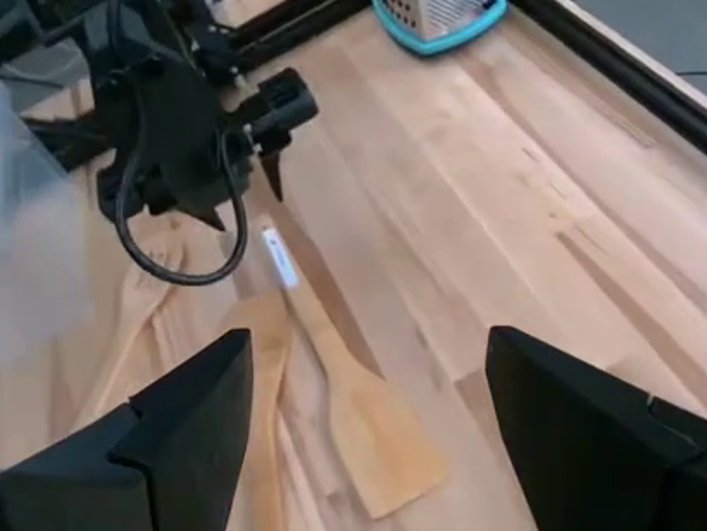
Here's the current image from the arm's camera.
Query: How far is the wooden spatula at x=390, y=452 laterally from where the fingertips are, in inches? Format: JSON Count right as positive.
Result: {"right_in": 1.4}
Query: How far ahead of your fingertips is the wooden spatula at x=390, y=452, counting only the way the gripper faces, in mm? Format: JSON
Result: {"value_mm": 238}
